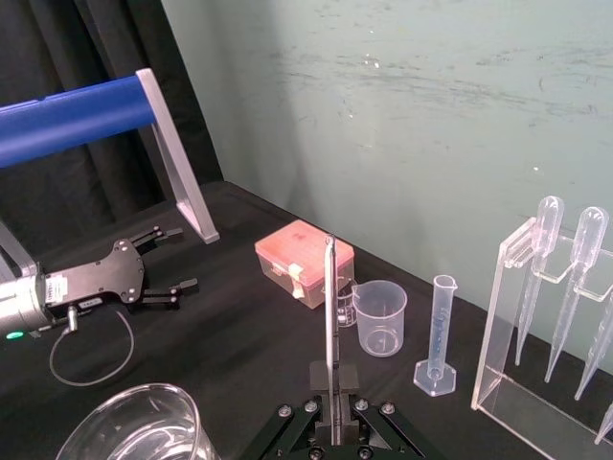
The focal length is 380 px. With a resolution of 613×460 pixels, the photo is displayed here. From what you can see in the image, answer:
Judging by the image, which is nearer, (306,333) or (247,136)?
(306,333)

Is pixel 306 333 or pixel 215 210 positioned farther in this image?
pixel 215 210

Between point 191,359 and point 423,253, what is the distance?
1.936ft

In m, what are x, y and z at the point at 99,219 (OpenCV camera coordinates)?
(-0.633, -0.049, 1.124)

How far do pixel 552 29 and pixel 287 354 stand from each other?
527mm

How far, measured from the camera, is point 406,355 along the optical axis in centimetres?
41.0

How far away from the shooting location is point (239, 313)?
19.63 inches

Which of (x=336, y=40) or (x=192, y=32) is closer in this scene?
(x=336, y=40)

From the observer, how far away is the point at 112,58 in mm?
802

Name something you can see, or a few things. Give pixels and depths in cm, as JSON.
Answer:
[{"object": "tall pipette stand", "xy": [498, 326], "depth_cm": 29.3}]

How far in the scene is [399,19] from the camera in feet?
2.10

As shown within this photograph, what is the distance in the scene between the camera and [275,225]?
0.67 meters

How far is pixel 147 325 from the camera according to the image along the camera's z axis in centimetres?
50.6

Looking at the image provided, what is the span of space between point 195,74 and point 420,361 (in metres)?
1.31

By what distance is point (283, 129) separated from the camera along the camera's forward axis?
1.08 meters

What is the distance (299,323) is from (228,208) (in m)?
0.35

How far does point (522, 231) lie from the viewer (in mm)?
256

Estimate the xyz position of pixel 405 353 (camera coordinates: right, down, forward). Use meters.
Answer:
(0.104, 0.128, 0.411)
